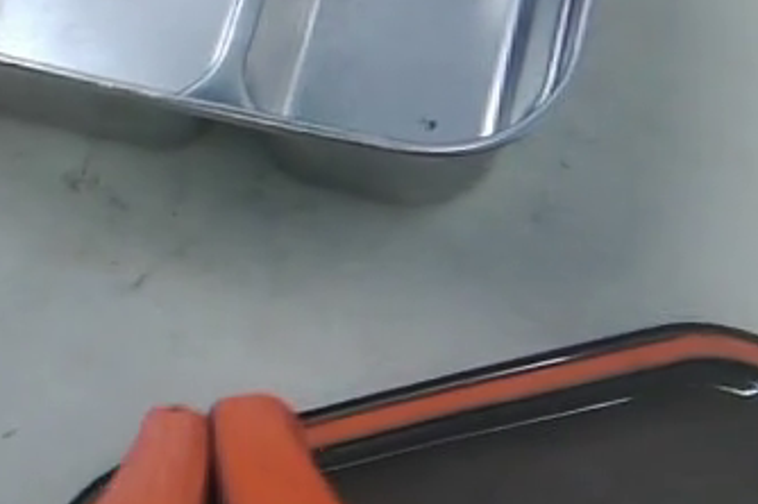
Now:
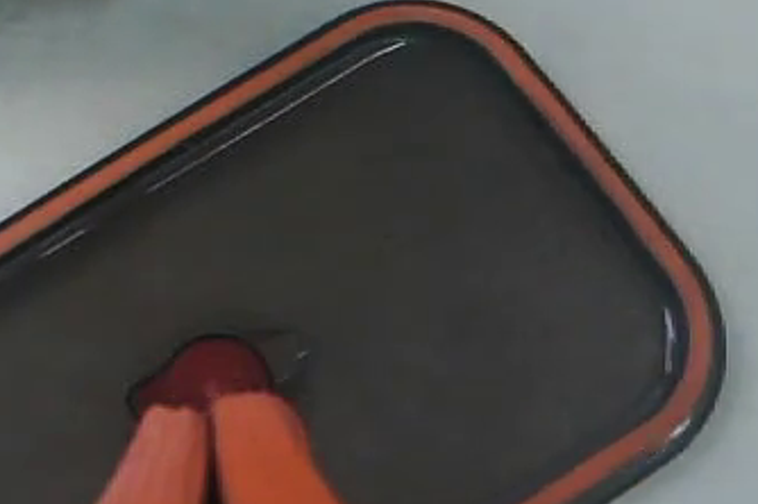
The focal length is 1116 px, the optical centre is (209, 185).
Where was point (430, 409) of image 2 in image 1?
out of view
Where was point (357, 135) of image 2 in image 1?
[656, 468]
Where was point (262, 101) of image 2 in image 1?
[559, 395]
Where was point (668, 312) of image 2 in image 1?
out of view
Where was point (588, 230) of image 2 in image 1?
out of view
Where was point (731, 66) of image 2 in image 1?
out of view
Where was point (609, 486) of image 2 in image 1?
out of view
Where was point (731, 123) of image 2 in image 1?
out of view
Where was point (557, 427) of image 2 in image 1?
out of view
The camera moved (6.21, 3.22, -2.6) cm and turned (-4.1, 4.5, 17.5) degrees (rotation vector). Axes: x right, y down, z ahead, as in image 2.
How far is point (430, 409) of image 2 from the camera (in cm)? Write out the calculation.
In image 1: out of view, so can't triangulate
Estimated depth ~ 30.4 cm
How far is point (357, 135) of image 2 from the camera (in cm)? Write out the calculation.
In image 1: (656, 468)
Lens distortion: small
With the camera's turn undone = (656, 468) rotated by (4.1, -4.5, -17.5) degrees = (603, 251)
Parallax in x = 603 - 357 = 246 px
Pixels from centre = 603 - 209 = 394 px
Depth = (focal length * move right - pixels from centre * move ahead) / parallax = (1116 * 6.21 - 394 * (-2.6)) / 246 = (6930.36 - (-1024.4)) / 246 = 7954.76 / 246 = 32.3 cm
